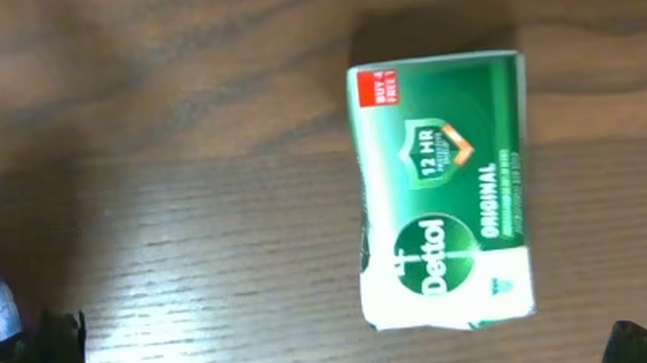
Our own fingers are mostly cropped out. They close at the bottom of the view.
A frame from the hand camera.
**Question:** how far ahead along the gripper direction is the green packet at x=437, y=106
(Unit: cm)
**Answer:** 8.3 cm

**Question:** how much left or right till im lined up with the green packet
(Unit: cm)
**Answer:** right 2.9 cm

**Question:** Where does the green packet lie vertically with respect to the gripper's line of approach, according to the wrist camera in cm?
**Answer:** up 2.1 cm

